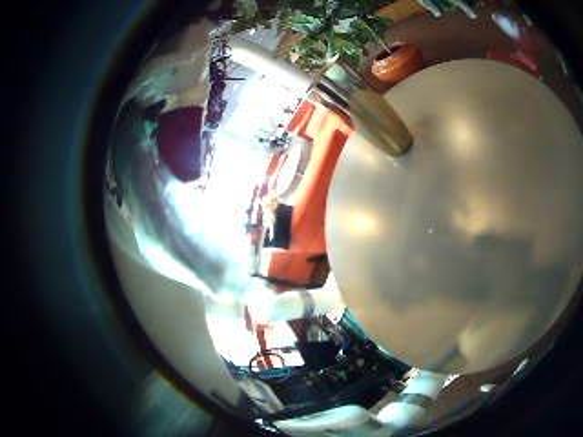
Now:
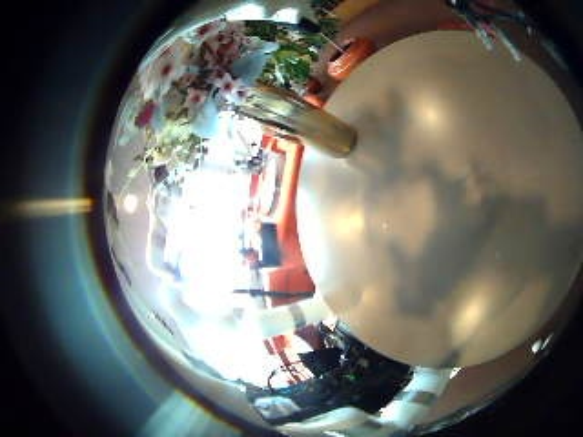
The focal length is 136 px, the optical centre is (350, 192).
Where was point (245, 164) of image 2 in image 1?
[267, 143]
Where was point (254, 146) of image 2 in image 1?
[280, 127]
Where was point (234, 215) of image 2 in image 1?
[246, 189]
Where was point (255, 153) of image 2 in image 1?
[280, 135]
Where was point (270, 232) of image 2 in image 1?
[285, 213]
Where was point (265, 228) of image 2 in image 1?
[280, 208]
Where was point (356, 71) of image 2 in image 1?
[413, 78]
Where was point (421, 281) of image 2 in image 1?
[451, 285]
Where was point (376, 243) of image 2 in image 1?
[415, 244]
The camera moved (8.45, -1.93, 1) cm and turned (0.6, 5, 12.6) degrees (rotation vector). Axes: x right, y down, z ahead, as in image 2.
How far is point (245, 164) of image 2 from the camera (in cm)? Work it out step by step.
Same point in image 1: (267, 143)
Lens distortion: too large to triangulate
Estimated depth ≈ 424.3 cm
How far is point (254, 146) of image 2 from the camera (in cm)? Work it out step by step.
Same point in image 1: (280, 127)
Lens distortion: too large to triangulate
Estimated depth ≈ 438.7 cm
